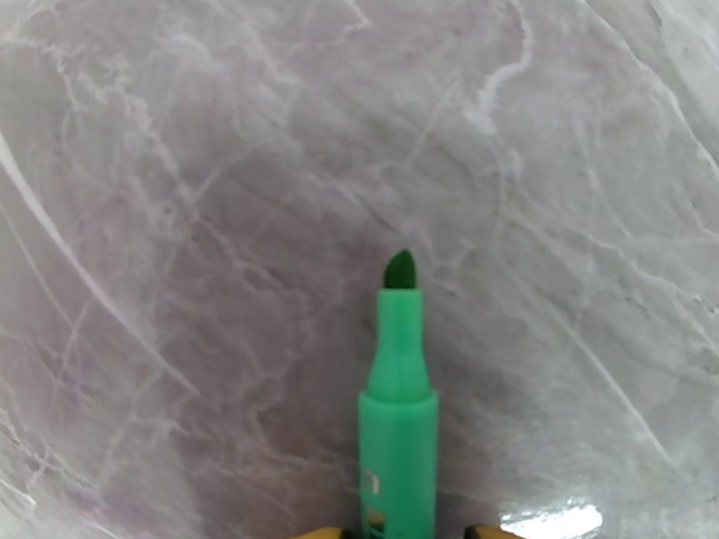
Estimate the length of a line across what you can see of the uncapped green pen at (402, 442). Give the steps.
Physical size ≈ 1.4 cm
Edges: (359, 442), (437, 442)
Size in the image = 437 - 359 = 78 px
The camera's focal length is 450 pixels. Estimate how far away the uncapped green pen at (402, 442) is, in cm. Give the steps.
Distance = focal length × physical size / size in the image = 450 × 1.4 / 78 = 8.1 cm
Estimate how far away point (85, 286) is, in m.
0.075
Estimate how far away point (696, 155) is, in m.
0.096
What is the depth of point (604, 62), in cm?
8.8
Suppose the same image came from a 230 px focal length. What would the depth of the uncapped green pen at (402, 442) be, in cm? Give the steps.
Distance = focal length × physical size / size in the image = 230 × 1.4 / 78 = 4.1 cm
